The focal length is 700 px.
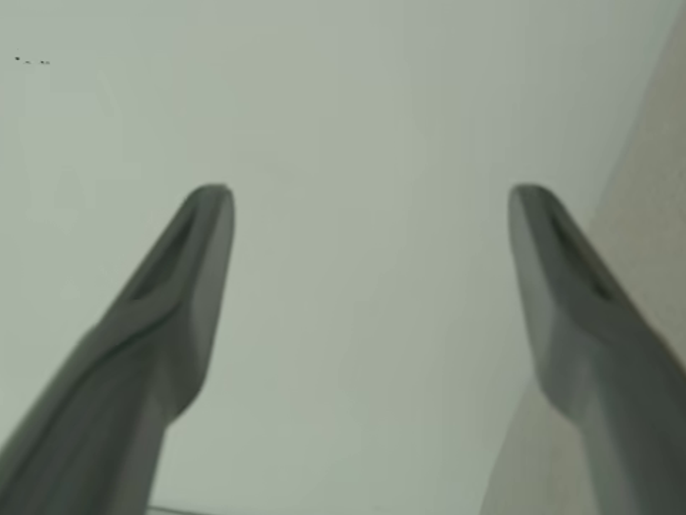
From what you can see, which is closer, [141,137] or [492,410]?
[141,137]

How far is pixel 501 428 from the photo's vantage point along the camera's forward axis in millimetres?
948

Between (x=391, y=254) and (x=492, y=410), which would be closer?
(x=391, y=254)

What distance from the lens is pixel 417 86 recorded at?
0.62 metres

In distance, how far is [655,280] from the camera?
0.35 meters

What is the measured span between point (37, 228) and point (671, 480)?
2.730ft

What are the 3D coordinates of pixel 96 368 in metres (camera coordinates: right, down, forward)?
(-0.027, 0.012, 0.078)

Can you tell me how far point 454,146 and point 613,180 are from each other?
0.24m

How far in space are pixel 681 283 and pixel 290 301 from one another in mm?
561

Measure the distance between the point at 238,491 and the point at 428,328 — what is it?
0.48 m

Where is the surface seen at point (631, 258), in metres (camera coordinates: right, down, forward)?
(0.161, 0.000, 0.388)

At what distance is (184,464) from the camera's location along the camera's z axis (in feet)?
3.60

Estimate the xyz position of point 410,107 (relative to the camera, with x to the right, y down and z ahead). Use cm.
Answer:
(6.3, -14.1, 64.1)

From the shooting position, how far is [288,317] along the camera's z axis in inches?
33.65

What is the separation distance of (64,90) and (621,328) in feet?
2.27

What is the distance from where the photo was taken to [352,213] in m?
0.73

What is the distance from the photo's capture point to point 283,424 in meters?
1.00

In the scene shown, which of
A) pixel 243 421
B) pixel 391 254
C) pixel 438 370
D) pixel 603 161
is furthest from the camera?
pixel 243 421

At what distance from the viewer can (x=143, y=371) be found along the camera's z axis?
0.08 meters

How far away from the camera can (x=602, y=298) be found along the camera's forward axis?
0.09 m

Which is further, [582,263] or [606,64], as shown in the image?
[606,64]

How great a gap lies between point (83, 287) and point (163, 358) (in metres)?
0.83

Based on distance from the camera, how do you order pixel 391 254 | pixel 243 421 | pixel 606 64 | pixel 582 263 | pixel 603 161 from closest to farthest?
pixel 582 263
pixel 606 64
pixel 603 161
pixel 391 254
pixel 243 421
